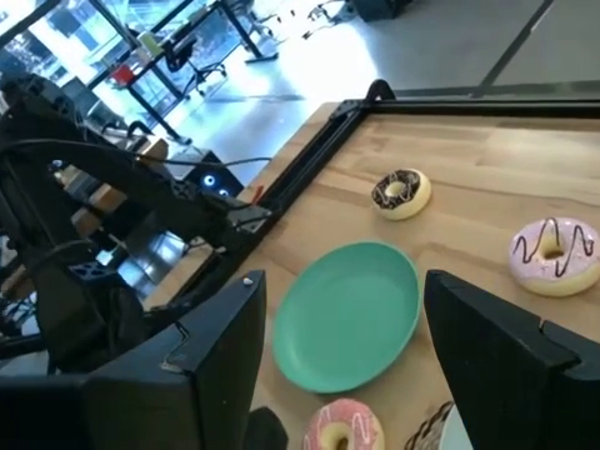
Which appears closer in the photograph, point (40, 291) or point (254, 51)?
point (40, 291)

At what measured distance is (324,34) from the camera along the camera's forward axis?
4.09 metres

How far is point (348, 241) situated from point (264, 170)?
1.149 feet

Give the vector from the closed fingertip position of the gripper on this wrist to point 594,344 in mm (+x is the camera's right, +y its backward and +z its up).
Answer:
(33, 46, -1)

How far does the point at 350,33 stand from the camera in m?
3.71

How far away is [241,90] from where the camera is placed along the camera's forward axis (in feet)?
14.21

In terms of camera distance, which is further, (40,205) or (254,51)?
(254,51)

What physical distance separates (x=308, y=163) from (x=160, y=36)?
4063 mm

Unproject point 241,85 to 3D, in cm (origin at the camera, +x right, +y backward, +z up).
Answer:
(-63.4, -446.3, 153.3)

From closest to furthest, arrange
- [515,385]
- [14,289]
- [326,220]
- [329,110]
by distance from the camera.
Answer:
[515,385]
[326,220]
[329,110]
[14,289]

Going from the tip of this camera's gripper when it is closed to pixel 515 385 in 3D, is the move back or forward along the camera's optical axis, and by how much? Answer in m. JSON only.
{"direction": "back", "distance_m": 0.043}

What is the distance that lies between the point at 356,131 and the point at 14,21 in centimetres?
422.8

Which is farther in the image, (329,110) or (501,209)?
(329,110)

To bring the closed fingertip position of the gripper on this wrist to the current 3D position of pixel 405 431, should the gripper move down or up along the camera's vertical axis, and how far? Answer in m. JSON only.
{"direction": "down", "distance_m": 0.175}

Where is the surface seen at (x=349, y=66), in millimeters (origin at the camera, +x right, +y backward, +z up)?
(401, -3244, 1278)

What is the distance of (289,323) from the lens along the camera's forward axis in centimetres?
52.8

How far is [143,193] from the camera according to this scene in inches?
22.67

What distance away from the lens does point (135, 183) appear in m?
0.56

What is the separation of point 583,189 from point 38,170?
1.846 feet

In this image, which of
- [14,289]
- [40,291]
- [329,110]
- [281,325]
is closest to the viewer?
[40,291]

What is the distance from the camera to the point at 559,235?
1.251 ft

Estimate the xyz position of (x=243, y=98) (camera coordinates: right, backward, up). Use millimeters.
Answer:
(-581, -4180, 1307)

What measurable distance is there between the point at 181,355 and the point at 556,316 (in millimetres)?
396

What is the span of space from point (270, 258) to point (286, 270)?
0.06 metres

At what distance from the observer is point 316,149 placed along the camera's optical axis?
2.575 feet

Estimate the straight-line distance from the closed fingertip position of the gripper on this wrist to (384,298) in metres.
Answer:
0.39

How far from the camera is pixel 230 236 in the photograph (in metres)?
0.71
